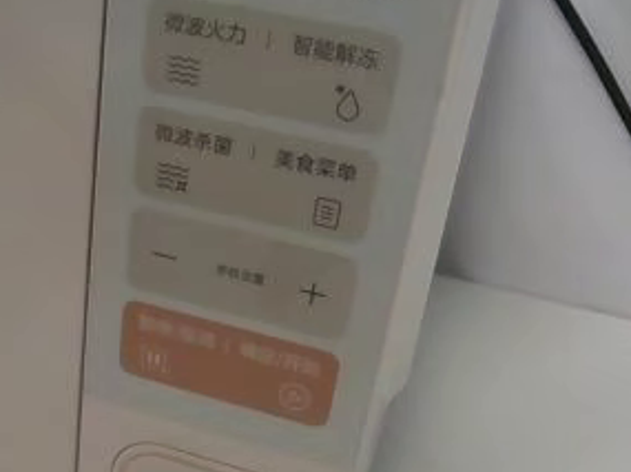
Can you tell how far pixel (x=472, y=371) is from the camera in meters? 0.424
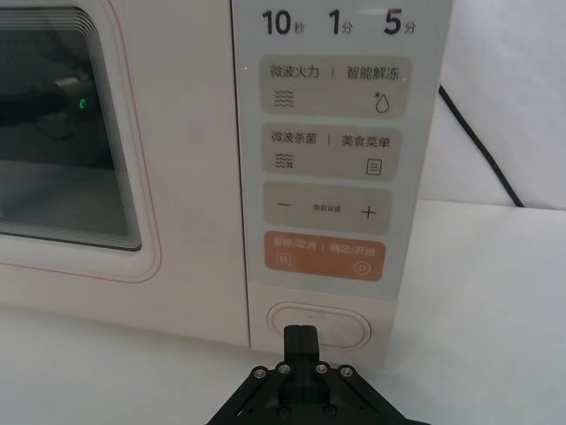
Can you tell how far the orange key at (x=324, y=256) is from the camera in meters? 0.171
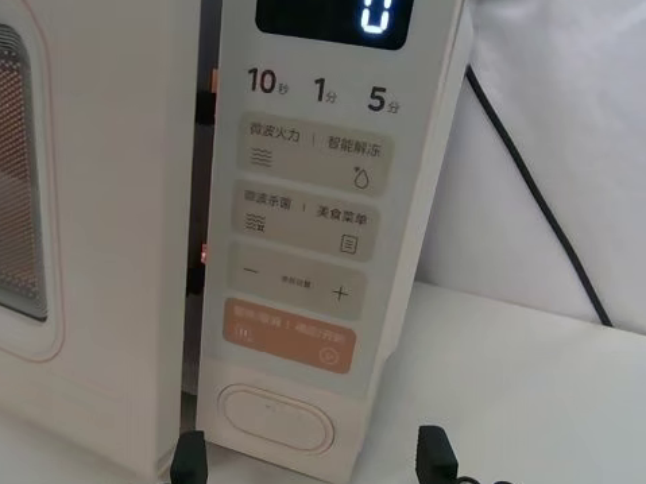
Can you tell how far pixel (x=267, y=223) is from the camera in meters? 0.210
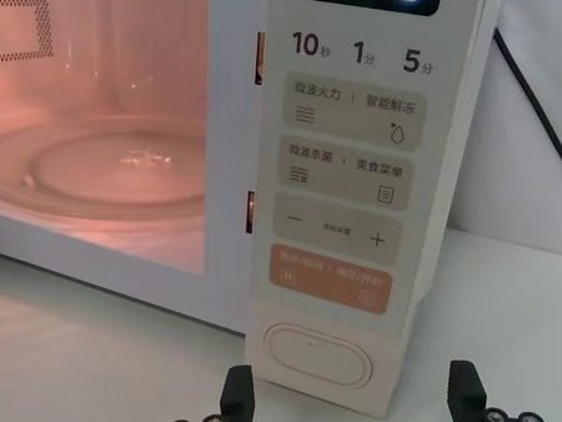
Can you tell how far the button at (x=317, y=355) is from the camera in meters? 0.247
